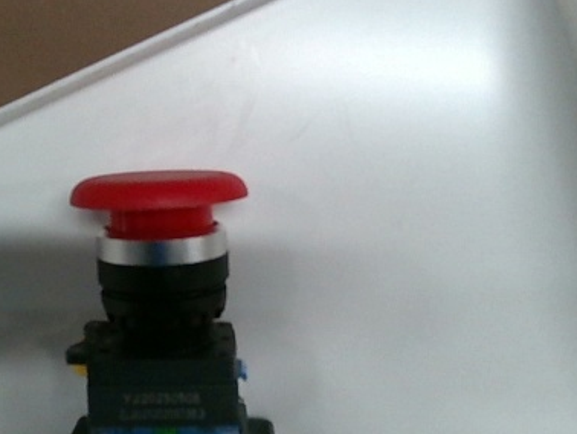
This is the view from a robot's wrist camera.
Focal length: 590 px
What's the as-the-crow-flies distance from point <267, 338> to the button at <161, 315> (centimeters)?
4.0
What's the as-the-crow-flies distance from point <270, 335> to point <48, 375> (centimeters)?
6.0
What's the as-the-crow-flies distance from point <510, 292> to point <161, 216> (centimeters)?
9.3
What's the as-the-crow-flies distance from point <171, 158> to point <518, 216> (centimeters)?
8.8
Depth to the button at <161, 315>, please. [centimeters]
12.2
